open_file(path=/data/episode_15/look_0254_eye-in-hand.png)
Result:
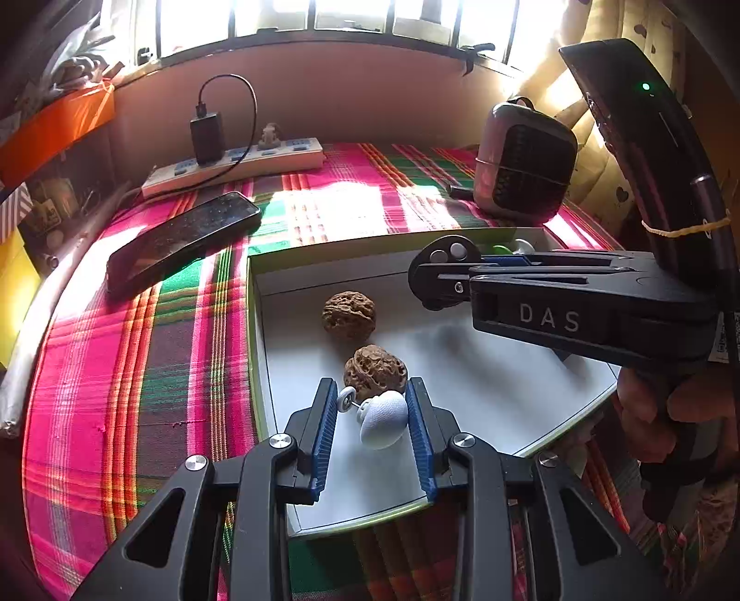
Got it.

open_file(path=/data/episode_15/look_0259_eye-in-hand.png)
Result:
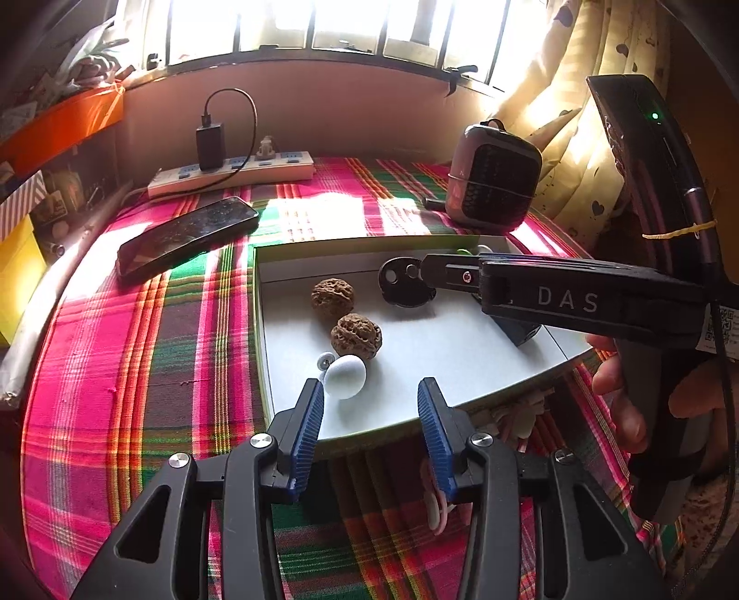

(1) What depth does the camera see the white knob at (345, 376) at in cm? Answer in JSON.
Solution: {"estimate_cm": 14.8}
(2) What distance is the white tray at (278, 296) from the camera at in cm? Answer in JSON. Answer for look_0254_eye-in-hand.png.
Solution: {"estimate_cm": 17.9}
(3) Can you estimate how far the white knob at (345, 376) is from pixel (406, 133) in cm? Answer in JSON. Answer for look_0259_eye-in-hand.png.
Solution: {"estimate_cm": 55.2}
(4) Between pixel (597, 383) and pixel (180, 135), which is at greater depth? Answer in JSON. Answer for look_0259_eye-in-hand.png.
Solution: {"estimate": "pixel (180, 135)"}
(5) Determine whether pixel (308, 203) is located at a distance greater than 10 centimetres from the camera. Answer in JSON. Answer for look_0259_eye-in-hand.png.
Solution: {"estimate": true}
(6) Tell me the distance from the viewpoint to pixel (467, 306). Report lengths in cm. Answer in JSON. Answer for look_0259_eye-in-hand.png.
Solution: {"estimate_cm": 23.0}
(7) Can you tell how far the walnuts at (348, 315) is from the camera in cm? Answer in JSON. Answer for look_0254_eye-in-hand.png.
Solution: {"estimate_cm": 14.6}
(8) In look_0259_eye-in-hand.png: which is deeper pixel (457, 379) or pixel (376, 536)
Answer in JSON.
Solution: {"estimate": "pixel (457, 379)"}
